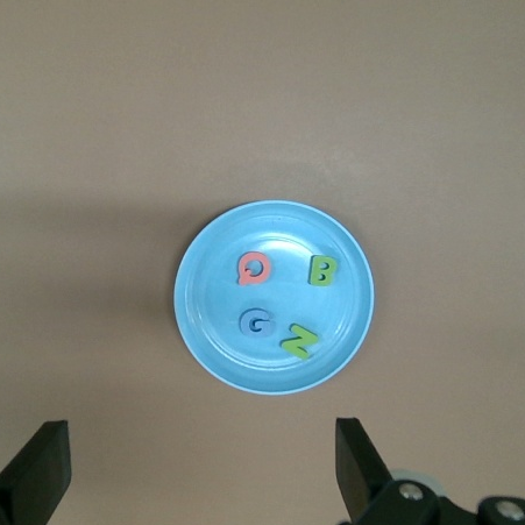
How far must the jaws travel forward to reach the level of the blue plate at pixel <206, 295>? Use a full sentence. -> For the fingertips to be even with the blue plate at pixel <206, 295>, the arm must advance 11.9 in.
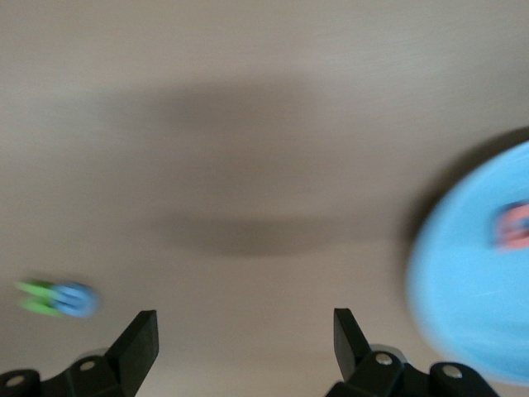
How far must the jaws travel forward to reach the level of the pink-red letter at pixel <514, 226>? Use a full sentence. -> For the fingertips to be even with the pink-red letter at pixel <514, 226>, the arm must advance 2.5 in.
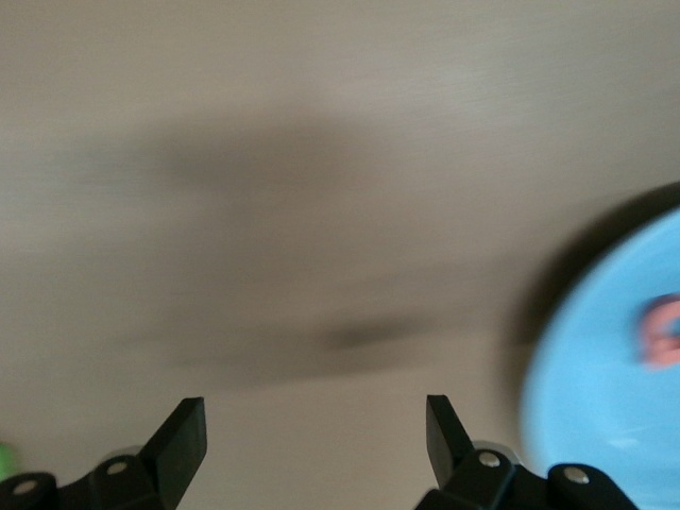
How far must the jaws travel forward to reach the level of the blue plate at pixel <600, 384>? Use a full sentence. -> For the fingertips to be even with the blue plate at pixel <600, 384>, the arm must advance 1.6 in.
